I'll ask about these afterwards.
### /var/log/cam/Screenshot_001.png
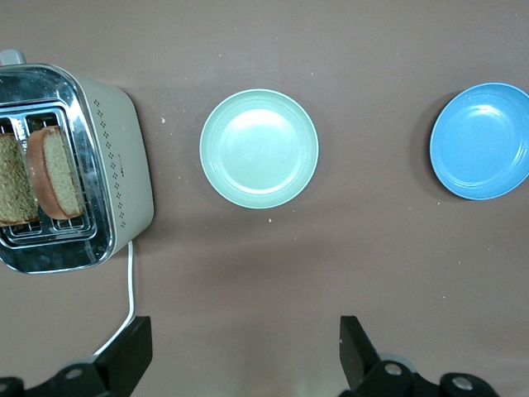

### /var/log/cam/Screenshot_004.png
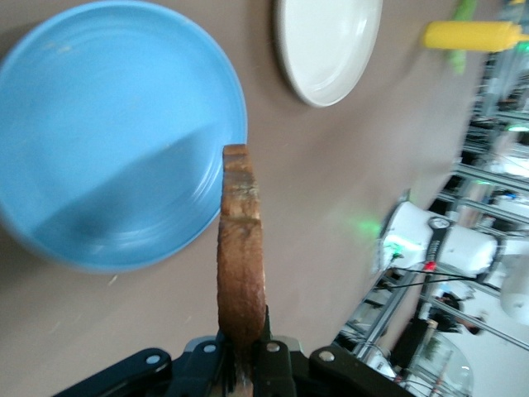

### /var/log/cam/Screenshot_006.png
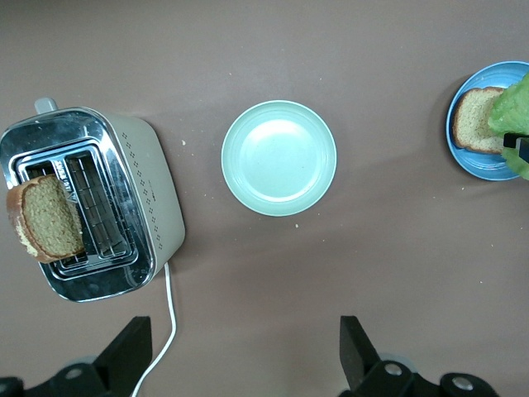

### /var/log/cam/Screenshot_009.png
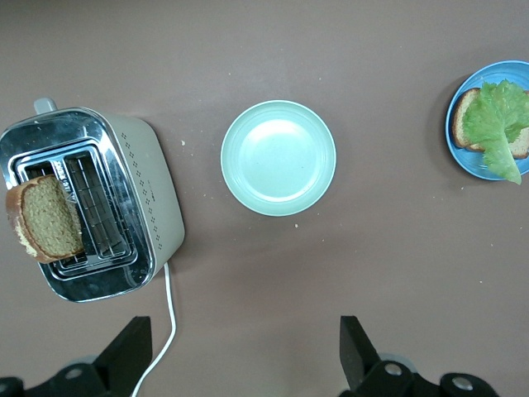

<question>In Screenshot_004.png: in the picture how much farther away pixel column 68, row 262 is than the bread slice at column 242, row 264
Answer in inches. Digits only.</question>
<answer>4.3</answer>
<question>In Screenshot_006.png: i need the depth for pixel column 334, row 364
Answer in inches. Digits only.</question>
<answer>25.4</answer>
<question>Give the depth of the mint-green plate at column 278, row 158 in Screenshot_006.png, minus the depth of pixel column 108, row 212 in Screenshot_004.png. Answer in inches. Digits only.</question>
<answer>12.1</answer>
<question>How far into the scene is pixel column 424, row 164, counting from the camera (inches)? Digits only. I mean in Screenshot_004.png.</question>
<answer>38.5</answer>
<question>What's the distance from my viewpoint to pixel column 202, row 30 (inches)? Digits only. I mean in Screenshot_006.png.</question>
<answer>21.0</answer>
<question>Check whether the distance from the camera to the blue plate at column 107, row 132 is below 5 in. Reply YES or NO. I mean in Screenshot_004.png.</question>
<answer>NO</answer>
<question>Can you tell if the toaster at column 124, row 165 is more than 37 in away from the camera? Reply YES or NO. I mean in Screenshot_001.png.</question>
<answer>NO</answer>
